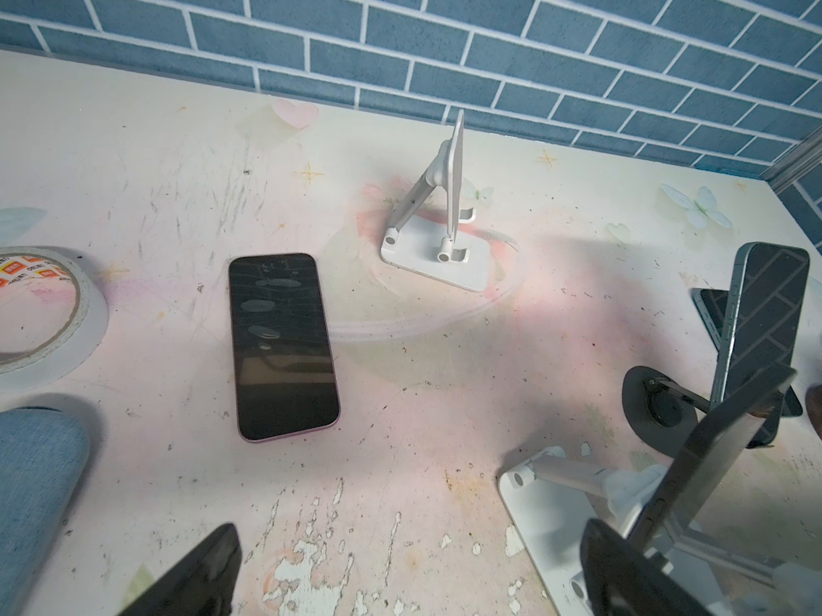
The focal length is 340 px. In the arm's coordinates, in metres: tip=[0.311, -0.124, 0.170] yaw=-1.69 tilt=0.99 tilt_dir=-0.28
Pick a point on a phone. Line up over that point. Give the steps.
Phone: pixel (282, 353)
Where the gripper would land: (344, 542)
Offset right in the image ~ -0.060 m
Offset up in the image ~ 0.119 m
Image right, in the arm's axes = (cos(yaw), sin(yaw)) = (cos(-1.69), sin(-1.69)) = (-0.119, -0.993)
Image up, in the arm's axes = (-sin(yaw), cos(yaw)) = (0.993, -0.119)
Move = offset right * image right + offset up * image up = -0.060 * (-0.119, -0.993) + 0.119 * (0.993, -0.119) = (0.125, 0.045) m
Target = tip + move = (0.311, -0.124) + (0.125, 0.045) = (0.436, -0.079) m
Distance to move = sqrt(0.125**2 + 0.045**2) = 0.133 m
Lined up before moving (within 0.02 m)? 0.133 >= 0.02, so no
